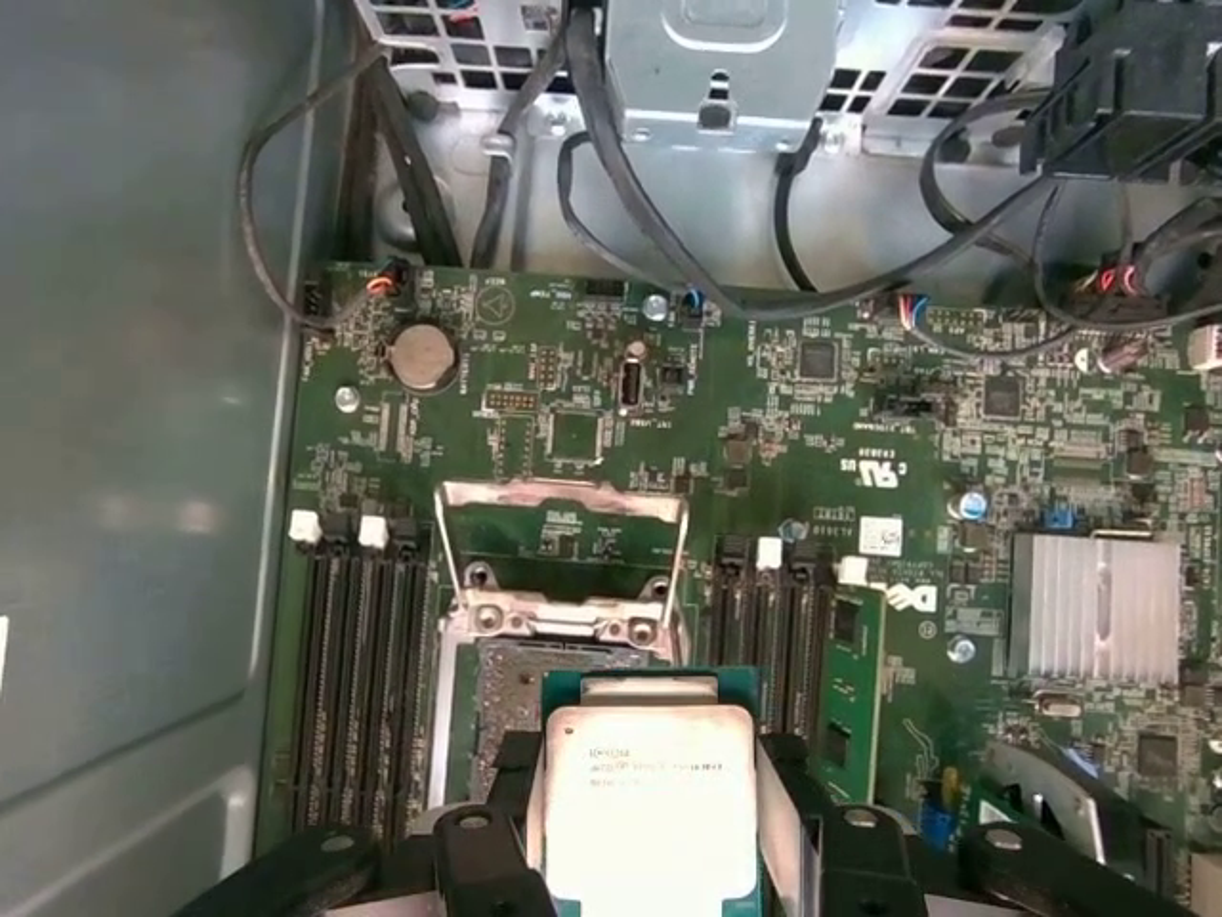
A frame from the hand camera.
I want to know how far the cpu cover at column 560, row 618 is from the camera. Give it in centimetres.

Approximately 22.4 centimetres.

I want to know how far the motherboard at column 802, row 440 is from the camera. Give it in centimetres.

Approximately 23.5 centimetres.

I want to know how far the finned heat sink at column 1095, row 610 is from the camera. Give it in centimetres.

Approximately 21.9 centimetres.

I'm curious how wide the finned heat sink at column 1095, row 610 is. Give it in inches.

Approximately 1.8 inches.

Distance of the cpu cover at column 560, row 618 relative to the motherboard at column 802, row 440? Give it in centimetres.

Approximately 9.2 centimetres.

